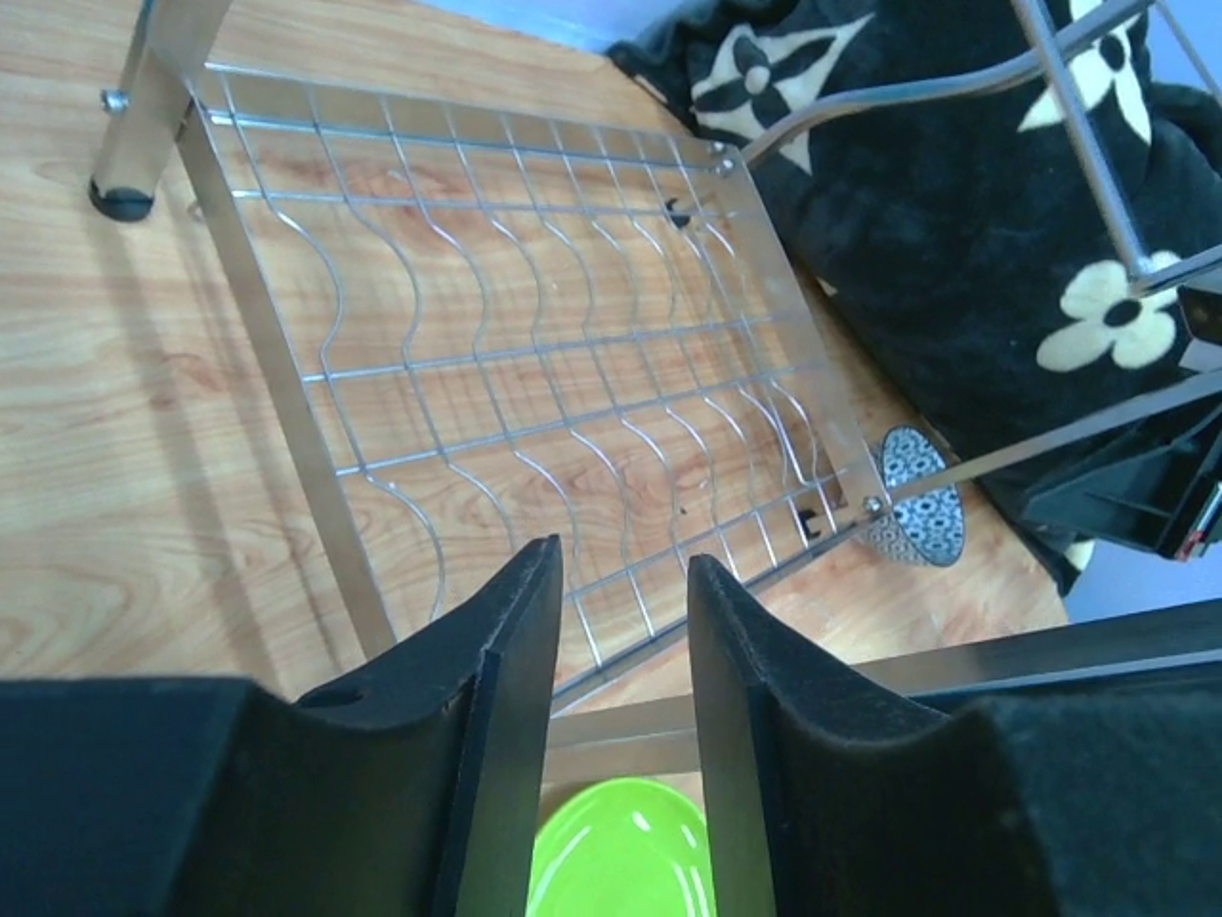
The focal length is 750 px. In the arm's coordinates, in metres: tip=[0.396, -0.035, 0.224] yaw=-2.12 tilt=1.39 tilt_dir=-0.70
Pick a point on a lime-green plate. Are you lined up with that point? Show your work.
Lime-green plate: pixel (621, 849)
Spot straight below the gripper: (294, 690)
Gap right in the image ≈ 0.170 m
Gap up in the image ≈ -0.057 m
Image right, in the arm's axes = (cos(yaw), sin(yaw)) = (cos(-2.12), sin(-2.12)) = (-0.522, -0.853)
Image up, in the arm's axes = (-sin(yaw), cos(yaw)) = (0.853, -0.522)
Move = gap right · image right + gap up · image up = 0.170 · (-0.522, -0.853) + (-0.057) · (0.853, -0.522) = (-0.137, -0.115) m
Goal = tip + move = (0.396, -0.035) + (-0.137, -0.115) = (0.259, -0.150) m
Distance to move = √((-0.137)² + (-0.115)²) = 0.179 m
Lined up (within 0.02 m)? 0.179 ≥ 0.02, so no
